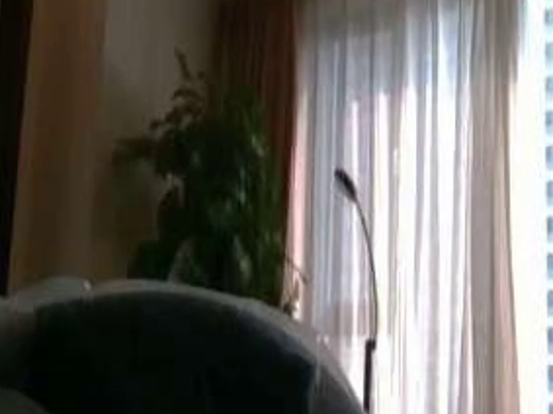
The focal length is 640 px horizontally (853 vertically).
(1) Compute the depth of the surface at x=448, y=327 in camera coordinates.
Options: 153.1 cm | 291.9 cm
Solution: 291.9 cm
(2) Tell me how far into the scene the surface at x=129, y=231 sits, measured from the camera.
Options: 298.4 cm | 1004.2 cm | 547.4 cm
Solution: 298.4 cm
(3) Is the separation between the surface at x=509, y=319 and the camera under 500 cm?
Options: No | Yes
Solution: Yes
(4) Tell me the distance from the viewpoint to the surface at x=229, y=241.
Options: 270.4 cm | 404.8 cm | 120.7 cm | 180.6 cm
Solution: 270.4 cm
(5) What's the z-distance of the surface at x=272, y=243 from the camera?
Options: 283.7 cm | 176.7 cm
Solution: 283.7 cm
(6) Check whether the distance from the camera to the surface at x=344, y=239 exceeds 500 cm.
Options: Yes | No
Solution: No
